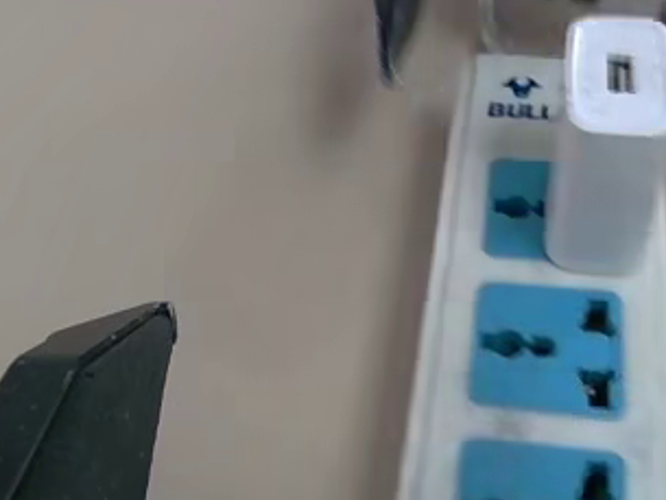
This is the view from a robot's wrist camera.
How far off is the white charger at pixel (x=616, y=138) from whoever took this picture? Maybe 17.4 centimetres.
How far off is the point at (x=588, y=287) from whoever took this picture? Maybe 20.4 centimetres.
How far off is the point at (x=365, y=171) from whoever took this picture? Maybe 27.9 centimetres.
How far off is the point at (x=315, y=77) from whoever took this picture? Maybe 30.8 centimetres.
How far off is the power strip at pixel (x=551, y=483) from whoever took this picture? Maybe 17.4 centimetres.
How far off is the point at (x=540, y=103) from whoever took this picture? Maybe 24.4 centimetres.
